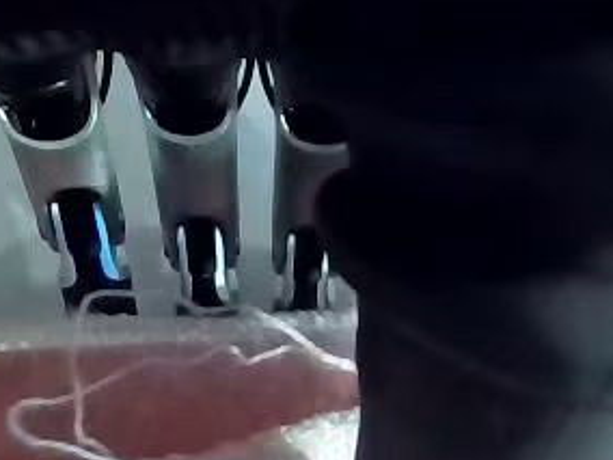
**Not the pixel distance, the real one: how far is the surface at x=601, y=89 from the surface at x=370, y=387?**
Approx. 38 millimetres

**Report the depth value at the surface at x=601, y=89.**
Approx. 52 millimetres

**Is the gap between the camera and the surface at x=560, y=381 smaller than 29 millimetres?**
No

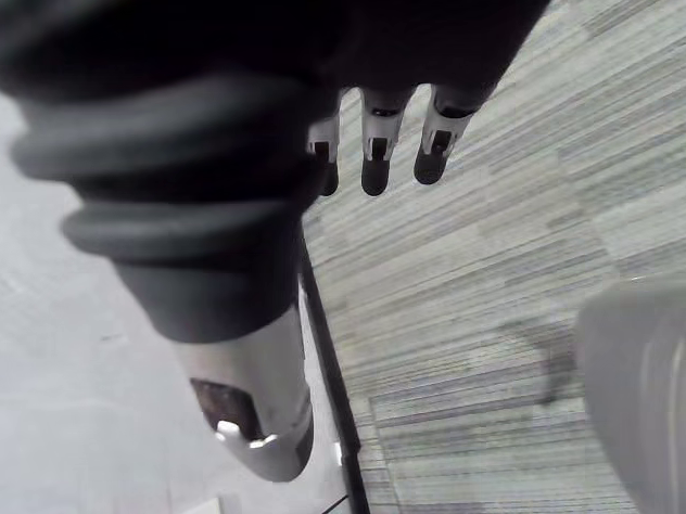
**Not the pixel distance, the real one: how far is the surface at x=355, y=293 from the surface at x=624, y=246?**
Approx. 505 millimetres

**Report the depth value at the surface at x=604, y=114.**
Approx. 571 millimetres

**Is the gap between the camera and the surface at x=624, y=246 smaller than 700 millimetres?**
Yes

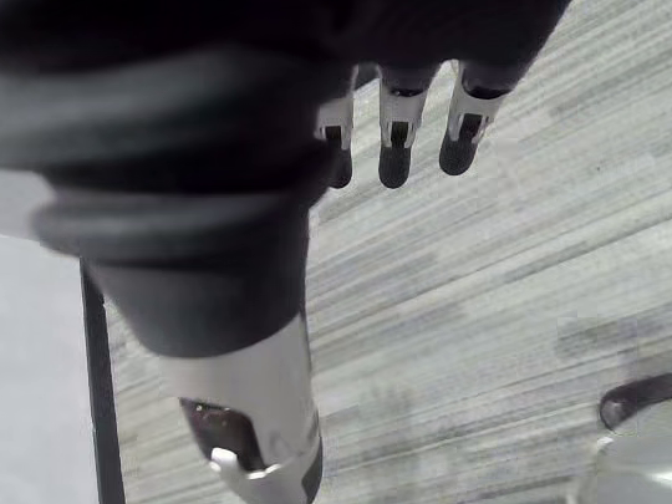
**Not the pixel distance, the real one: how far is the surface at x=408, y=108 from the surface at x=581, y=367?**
Approx. 542 millimetres

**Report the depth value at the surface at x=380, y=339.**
Approx. 667 millimetres

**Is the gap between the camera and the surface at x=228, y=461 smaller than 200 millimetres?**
Yes

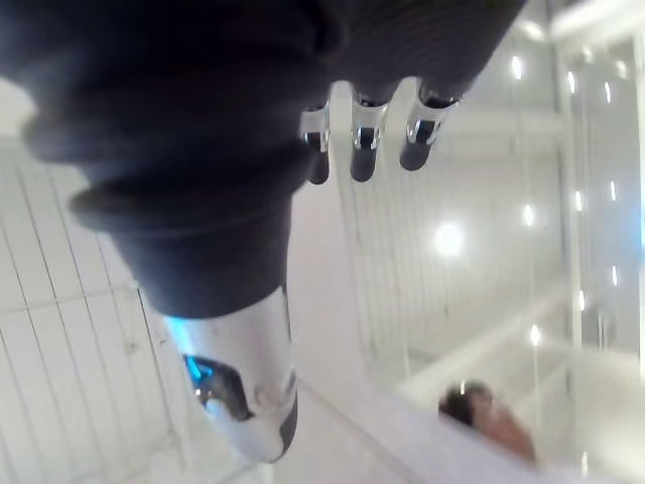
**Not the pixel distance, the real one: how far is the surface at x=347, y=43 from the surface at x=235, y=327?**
Approx. 71 millimetres

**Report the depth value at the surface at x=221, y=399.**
Approx. 92 millimetres

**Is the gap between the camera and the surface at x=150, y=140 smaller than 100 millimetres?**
Yes

